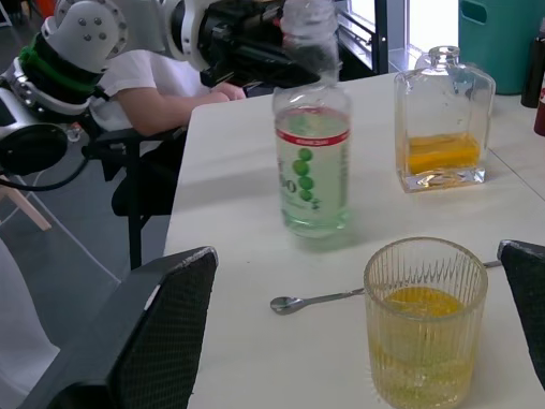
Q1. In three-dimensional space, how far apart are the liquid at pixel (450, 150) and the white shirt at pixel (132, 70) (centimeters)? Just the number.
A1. 79.6

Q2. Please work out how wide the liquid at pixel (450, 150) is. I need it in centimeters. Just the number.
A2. 3.5

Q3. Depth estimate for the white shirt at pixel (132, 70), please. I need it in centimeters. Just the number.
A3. 93.5

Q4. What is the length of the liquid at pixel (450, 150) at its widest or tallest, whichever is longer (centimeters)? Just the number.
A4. 7.4

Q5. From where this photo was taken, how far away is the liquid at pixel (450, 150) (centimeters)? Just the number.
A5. 43.5

